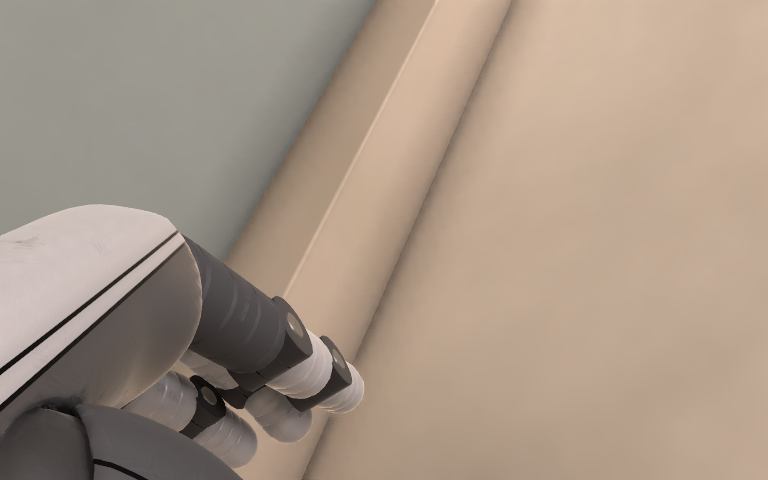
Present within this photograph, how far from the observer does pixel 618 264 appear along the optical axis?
0.366 meters

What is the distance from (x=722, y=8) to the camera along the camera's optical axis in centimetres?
44.3

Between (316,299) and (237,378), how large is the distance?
18.2 centimetres

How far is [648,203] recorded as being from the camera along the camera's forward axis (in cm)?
38.0

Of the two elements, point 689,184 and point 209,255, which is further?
point 689,184

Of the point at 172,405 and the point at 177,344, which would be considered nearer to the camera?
the point at 177,344

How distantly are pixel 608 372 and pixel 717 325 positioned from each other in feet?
0.170

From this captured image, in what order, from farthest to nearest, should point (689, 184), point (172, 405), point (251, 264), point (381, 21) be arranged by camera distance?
point (381, 21) > point (251, 264) > point (689, 184) > point (172, 405)

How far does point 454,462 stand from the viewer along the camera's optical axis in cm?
34.5

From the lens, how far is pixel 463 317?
1.311 feet

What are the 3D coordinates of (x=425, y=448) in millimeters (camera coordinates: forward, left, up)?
(359, -21, -105)

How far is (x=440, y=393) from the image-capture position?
375 millimetres

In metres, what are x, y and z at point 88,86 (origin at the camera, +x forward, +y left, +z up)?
(0.371, 0.154, 0.080)

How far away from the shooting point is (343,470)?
37.8 centimetres

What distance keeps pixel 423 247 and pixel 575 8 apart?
22.4cm

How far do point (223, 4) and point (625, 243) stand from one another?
0.277m

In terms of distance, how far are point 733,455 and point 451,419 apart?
13.1 cm

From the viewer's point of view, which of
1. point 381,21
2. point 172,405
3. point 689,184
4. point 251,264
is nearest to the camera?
point 172,405

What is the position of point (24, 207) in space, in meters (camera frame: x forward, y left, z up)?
(0.345, 0.173, 0.016)

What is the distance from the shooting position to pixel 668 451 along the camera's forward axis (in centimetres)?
29.4

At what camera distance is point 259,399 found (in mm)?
268

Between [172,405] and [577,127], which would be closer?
[172,405]
